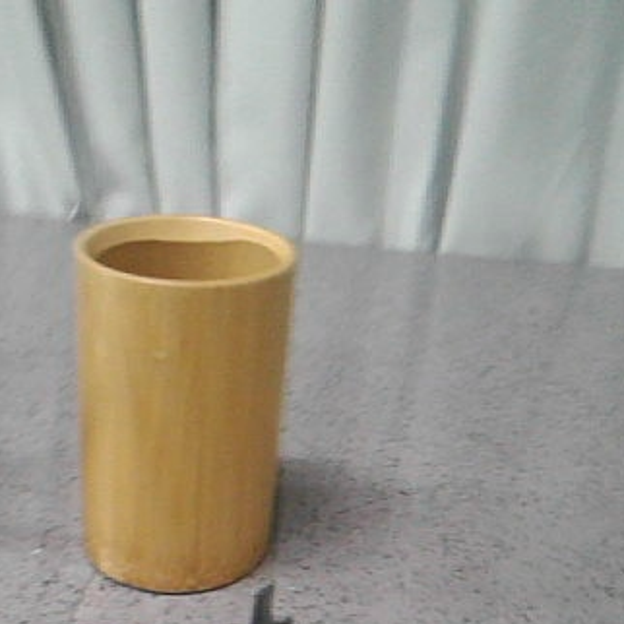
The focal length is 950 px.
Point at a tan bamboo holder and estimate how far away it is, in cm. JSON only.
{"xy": [183, 295], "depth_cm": 31.7}
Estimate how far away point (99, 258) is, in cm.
36.4
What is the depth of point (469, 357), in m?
0.586
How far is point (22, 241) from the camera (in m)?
0.744
